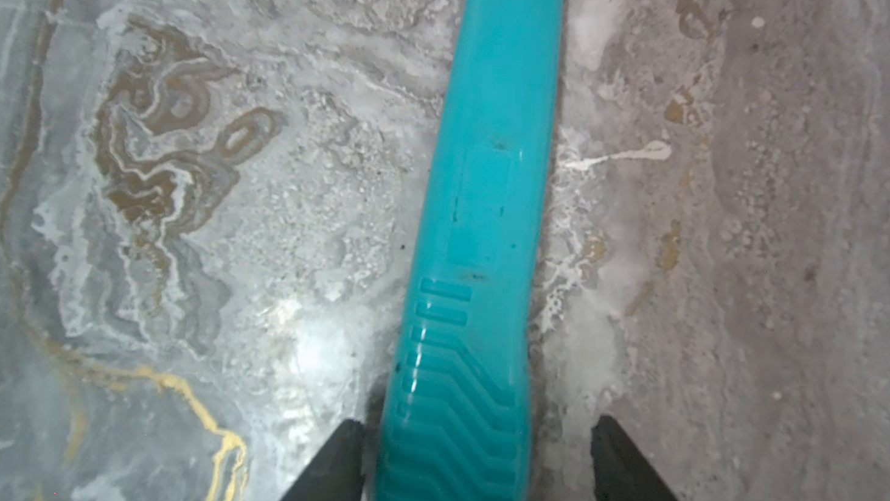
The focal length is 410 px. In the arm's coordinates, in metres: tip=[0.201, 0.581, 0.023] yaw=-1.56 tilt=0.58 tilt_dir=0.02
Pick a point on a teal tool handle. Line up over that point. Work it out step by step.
Teal tool handle: pixel (487, 204)
Going straight down, the gripper lands at: (468, 440)
Error right in the picture ≈ 0.004 m
Error up in the picture ≈ 0.051 m
Picture right, in the arm's axes = (cos(yaw), sin(yaw)) = (cos(-1.56), sin(-1.56)) = (0.011, -1.000)
Picture up, in the arm's axes = (-sin(yaw), cos(yaw)) = (1.000, 0.011)
Move = error right × picture right + error up × picture up = 0.004 × (0.011, -1.000) + 0.051 × (1.000, 0.011) = (0.051, -0.003) m
New position = tip + move = (0.201, 0.581) + (0.051, -0.003) = (0.252, 0.578) m
Length of the move = √(0.051² + (-0.003)²) = 0.051 m
Lined up already (within 0.02 m)? 0.051 ≥ 0.02, so no
